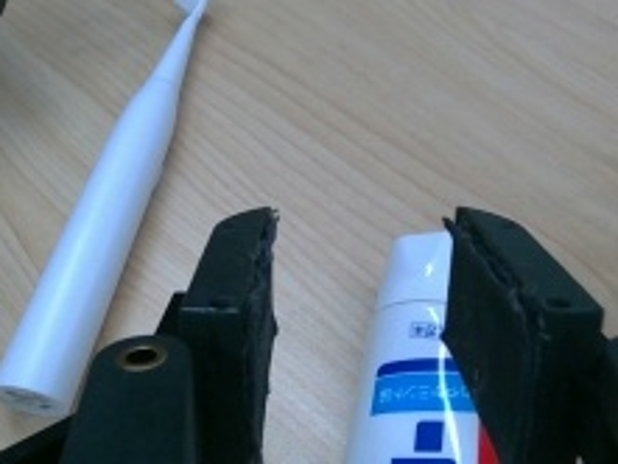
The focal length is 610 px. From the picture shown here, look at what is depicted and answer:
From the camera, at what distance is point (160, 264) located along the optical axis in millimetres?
234

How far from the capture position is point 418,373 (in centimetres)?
16.4

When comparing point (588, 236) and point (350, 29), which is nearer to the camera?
point (588, 236)

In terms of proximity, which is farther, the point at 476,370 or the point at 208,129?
the point at 208,129

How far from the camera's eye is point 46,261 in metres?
0.239

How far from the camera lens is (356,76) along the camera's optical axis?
29.3 centimetres

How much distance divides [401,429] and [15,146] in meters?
0.219

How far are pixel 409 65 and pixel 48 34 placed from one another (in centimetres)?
19.6

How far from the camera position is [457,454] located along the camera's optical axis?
0.506 ft

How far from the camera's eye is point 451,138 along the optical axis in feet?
0.869

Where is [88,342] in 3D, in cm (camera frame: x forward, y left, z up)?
(20.2, 7.3, -3.6)

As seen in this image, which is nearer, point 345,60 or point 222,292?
point 222,292

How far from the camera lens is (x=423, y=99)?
28.1 cm

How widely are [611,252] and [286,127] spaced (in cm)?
14.3

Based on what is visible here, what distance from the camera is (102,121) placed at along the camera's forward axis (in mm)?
285

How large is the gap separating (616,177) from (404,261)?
11.7cm

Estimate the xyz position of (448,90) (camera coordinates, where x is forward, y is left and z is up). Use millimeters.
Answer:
(283, -66, 66)
